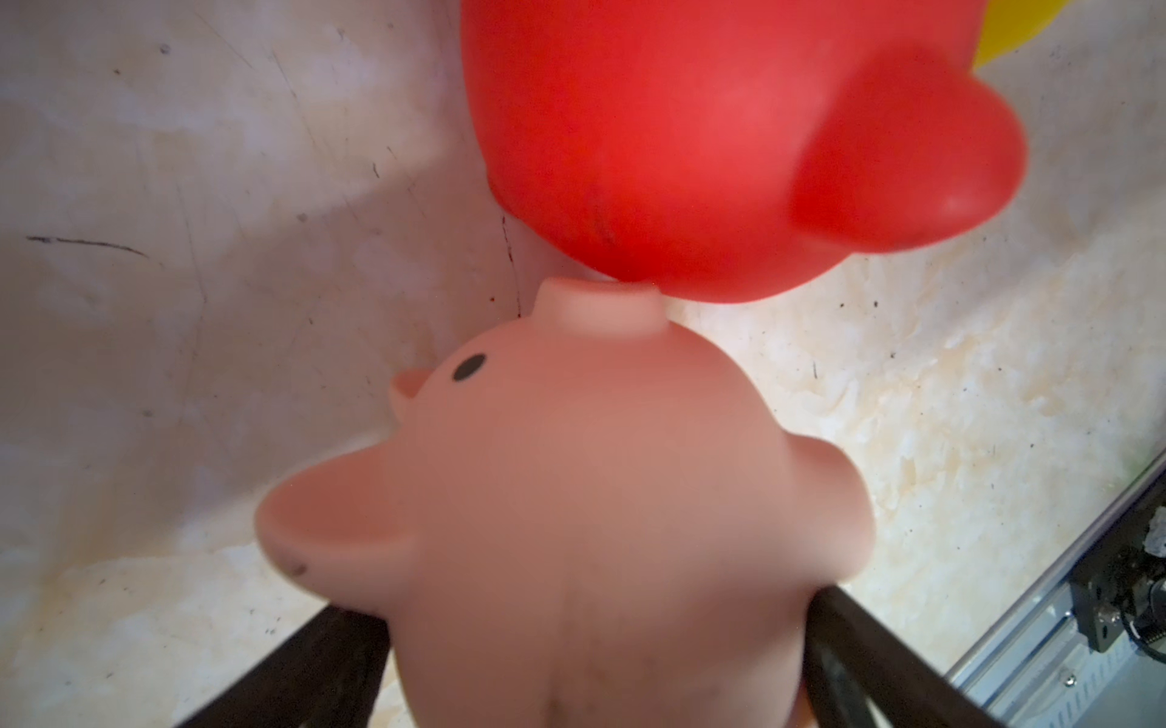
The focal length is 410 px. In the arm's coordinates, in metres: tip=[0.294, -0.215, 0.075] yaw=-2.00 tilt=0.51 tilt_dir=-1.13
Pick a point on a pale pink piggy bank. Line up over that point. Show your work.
Pale pink piggy bank: at (589, 532)
Going straight down, the gripper lands at: (589, 591)
Error right in the picture ~ -0.010 m
Error up in the picture ~ 0.027 m
Picture right, in the arm's axes = (cos(yaw), sin(yaw)) = (cos(-2.00), sin(-2.00)) = (-0.416, -0.909)
Picture up, in the arm's axes = (-sin(yaw), cos(yaw)) = (0.909, -0.416)
Move = error right * picture right + error up * picture up = -0.010 * (-0.416, -0.909) + 0.027 * (0.909, -0.416) = (0.029, -0.002) m
Goal = tip + move = (0.294, -0.215) + (0.029, -0.002) = (0.323, -0.217) m
Distance to move = sqrt(0.029**2 + (-0.002)**2) = 0.029 m
Already lined up (within 0.02 m)? 0.029 >= 0.02, so no
